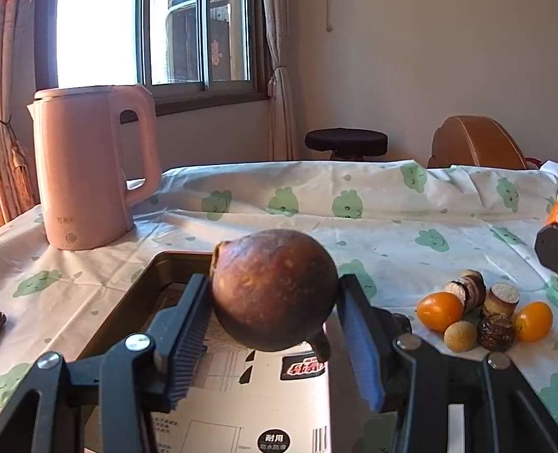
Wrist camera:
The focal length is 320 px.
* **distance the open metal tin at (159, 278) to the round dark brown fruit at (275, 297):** 8 inches
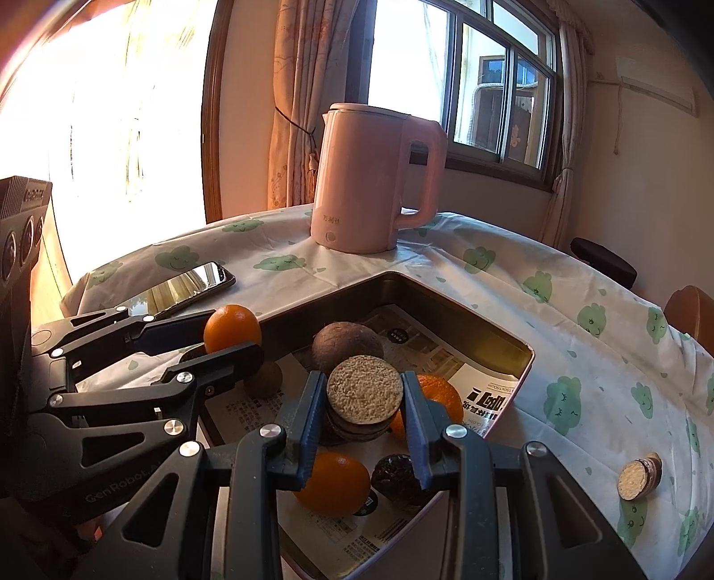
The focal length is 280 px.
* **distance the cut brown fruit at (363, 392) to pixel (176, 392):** 3 inches
